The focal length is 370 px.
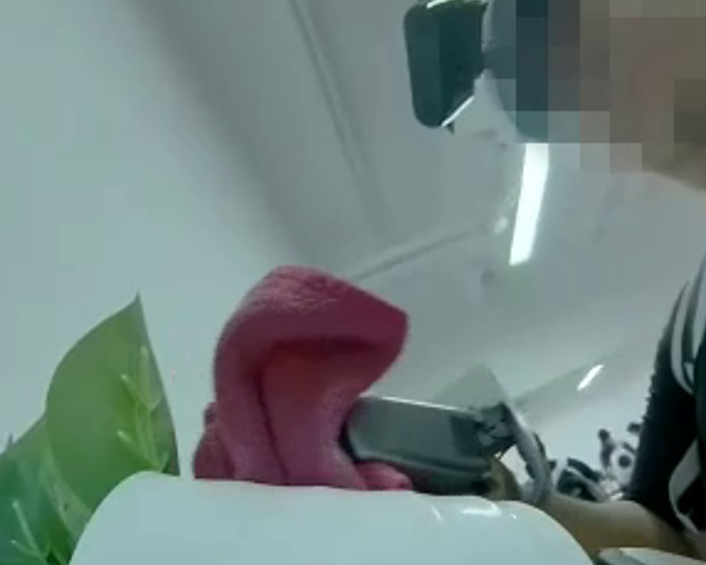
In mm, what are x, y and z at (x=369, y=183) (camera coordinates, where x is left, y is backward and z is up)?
(-93, -2326, 603)

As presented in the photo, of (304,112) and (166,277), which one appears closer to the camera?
(166,277)

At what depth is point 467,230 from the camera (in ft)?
7.808

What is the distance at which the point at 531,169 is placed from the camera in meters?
2.223

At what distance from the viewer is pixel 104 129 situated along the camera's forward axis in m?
0.565

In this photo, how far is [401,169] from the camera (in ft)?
7.538

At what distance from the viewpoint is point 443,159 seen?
2.297 meters

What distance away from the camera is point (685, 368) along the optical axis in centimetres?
24.3

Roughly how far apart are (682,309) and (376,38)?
6.094ft

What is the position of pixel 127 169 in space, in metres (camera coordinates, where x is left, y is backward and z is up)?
(0.372, -0.597, 0.202)

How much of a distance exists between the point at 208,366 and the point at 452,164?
7.004 ft

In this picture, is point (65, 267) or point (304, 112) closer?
point (65, 267)

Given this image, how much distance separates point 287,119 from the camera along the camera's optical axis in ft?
6.224

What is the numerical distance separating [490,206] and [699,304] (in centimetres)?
222.3

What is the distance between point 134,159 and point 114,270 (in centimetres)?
28.6

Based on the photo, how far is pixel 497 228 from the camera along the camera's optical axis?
2450 millimetres

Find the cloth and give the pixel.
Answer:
[297,378]
